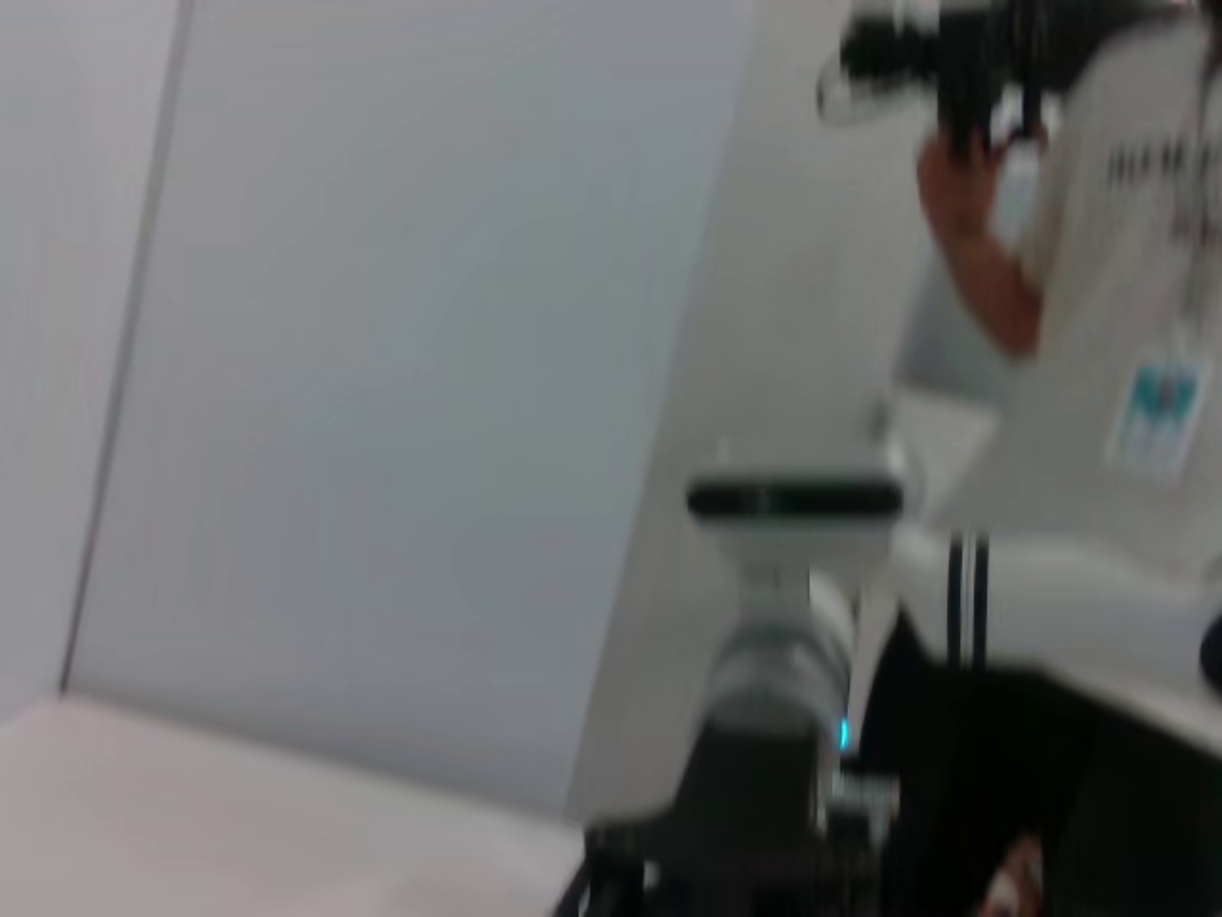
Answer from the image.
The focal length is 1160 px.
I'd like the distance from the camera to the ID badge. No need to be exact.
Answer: 98 cm
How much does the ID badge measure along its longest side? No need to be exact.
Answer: 10 cm
